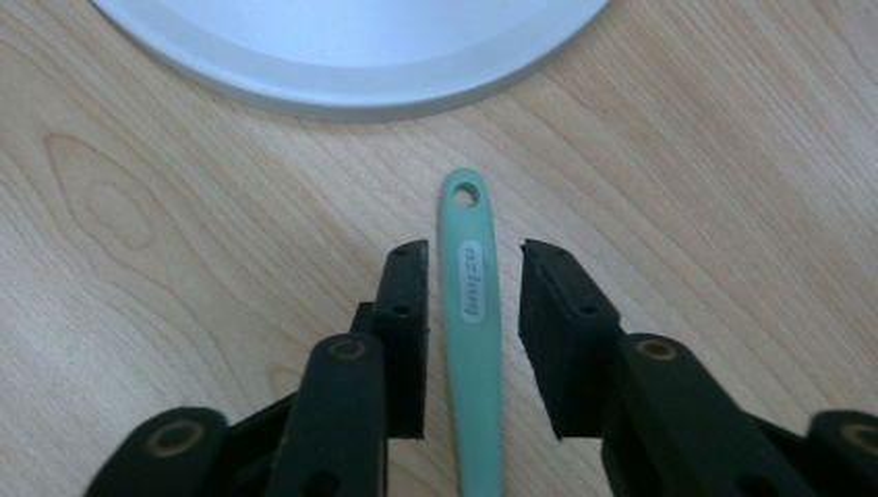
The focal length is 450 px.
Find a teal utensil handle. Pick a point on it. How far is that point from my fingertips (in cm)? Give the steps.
Where the fingertips would meet: pixel (473, 274), depth ≈ 11.2 cm
Teal utensil handle: pixel (471, 288), depth ≈ 13.5 cm
Forward = object depth − fingertip depth = 13.5 − 11.2 = 2.3 cm
Right of the fingertips ≈ 0.1 cm
Down from the fingertips ≈ 0.6 cm
Total distance = √(forward² + right² + down²) = √(2.3² + 0.1² + 0.6²) = 2.4 cm
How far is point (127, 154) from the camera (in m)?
0.138
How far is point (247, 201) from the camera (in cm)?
13.9
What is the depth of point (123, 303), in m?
0.135
